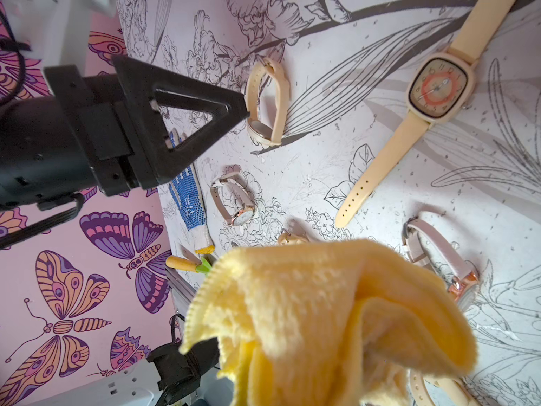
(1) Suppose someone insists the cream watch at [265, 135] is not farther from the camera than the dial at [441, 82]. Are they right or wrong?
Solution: Wrong.
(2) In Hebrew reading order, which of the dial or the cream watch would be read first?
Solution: The dial.
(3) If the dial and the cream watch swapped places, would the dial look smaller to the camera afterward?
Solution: Yes.
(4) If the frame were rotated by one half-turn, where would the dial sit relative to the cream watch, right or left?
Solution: Left.
